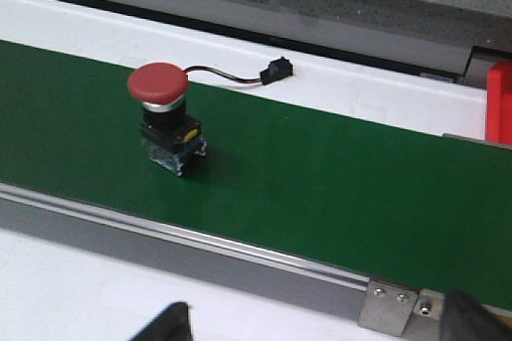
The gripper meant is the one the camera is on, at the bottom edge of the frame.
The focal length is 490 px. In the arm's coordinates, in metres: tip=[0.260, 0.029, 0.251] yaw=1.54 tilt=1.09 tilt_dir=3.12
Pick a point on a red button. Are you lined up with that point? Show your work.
Red button: at (157, 83)
Spot straight below the gripper: below the image
Gap right in the image ≈ -0.104 m
Gap up in the image ≈ 0.224 m
Image right, in the arm's axes = (cos(yaw), sin(yaw)) = (cos(1.54), sin(1.54)) = (0.031, 1.000)
Image up, in the arm's axes = (-sin(yaw), cos(yaw)) = (-1.000, 0.031)
Move = gap right × image right + gap up × image up = -0.104 × (0.031, 1.000) + 0.224 × (-1.000, 0.031) = (-0.227, -0.097) m
Goal = tip + move = (0.260, 0.029) + (-0.227, -0.097) = (0.033, -0.068) m
Length of the move = √((-0.227)² + (-0.097)²) = 0.247 m
Lined up (within 0.02 m)? 0.247 ≥ 0.02, so no
